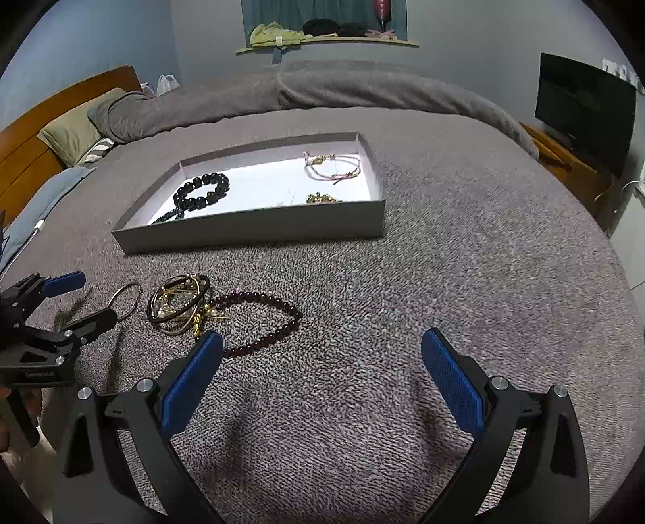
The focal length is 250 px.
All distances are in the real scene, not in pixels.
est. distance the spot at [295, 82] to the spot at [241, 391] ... 0.81 m
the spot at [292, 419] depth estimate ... 0.12 m
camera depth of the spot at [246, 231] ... 0.21 m
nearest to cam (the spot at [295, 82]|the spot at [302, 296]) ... the spot at [302, 296]
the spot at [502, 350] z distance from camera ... 0.13 m
